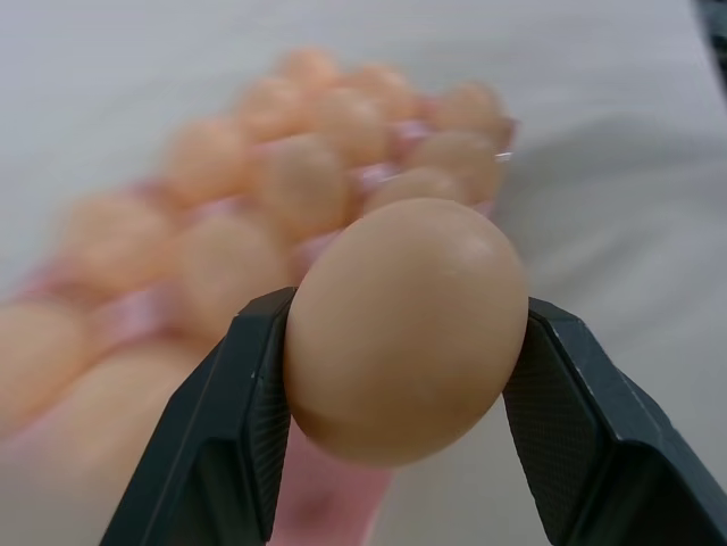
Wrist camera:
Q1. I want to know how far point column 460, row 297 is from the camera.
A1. Roughly 7.4 cm

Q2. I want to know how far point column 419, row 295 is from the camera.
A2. Roughly 7.3 cm

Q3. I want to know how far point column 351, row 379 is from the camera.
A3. Roughly 7.1 cm

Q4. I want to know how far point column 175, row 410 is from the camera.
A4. Roughly 6.3 cm

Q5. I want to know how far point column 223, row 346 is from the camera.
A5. Roughly 7.1 cm

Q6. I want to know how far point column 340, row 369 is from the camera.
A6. Roughly 7.2 cm

